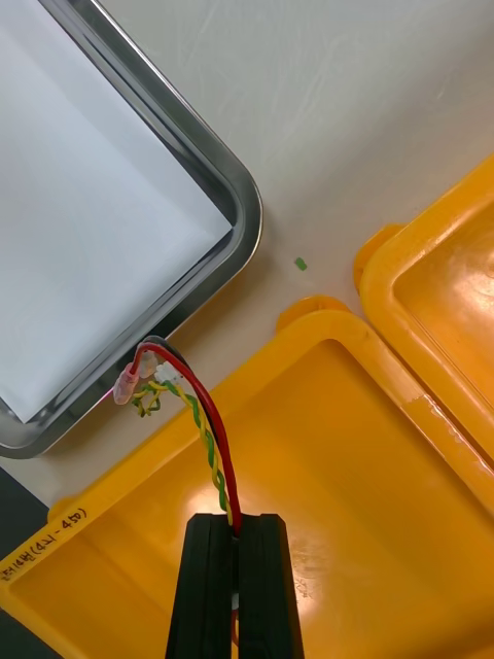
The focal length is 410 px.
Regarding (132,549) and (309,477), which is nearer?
(309,477)

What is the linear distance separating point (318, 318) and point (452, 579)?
10.22 inches

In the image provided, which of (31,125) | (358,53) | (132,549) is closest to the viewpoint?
(358,53)

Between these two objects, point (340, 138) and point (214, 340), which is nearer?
point (340, 138)

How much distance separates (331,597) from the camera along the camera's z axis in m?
0.324

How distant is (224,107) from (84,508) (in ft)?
0.813

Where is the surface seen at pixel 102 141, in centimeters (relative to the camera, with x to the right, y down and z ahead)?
(-8.1, -11.1, 23.9)

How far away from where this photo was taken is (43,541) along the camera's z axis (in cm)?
25.1

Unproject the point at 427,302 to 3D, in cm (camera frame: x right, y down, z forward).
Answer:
(11.6, -1.7, 24.8)

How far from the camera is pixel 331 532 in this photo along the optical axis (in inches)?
12.01

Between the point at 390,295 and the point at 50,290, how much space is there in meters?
0.213

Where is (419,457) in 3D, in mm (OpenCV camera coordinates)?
(125, 89, 279)

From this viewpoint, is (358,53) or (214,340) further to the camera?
(214,340)

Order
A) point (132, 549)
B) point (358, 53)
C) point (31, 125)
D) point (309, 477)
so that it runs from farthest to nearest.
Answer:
1. point (132, 549)
2. point (309, 477)
3. point (31, 125)
4. point (358, 53)

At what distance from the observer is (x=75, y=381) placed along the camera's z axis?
0.284 meters

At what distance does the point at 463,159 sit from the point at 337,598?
0.331 metres

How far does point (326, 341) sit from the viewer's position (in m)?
0.199

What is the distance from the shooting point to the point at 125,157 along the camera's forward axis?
0.240 m

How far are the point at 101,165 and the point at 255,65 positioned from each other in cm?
10.5

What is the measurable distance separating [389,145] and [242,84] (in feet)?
0.293

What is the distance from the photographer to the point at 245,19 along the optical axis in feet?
0.709

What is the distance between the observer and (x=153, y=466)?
0.744 ft

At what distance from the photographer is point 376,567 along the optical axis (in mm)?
311
